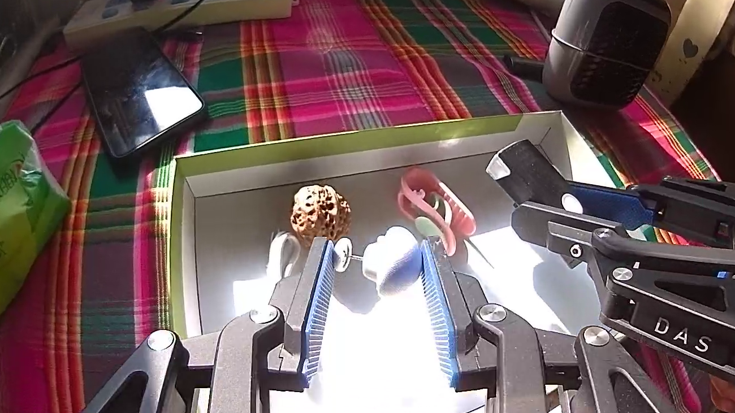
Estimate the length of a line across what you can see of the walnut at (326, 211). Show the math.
Physical size ≈ 2.8 cm
Opposite edges: (290, 218), (349, 207)
Apparent size = √((349 − 290)² + (218 − 207)²) = 60 px
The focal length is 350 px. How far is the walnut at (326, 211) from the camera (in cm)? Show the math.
Distance from the camera = focal length × physical size / apparent size = 350 × 2.8 / 60 = 16.3 cm
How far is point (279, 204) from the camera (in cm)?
18.1
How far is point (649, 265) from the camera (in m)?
0.09
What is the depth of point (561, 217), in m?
0.13
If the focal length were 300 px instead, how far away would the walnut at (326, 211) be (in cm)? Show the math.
Distance from the camera = focal length × physical size / apparent size = 300 × 2.8 / 60 = 14.0 cm
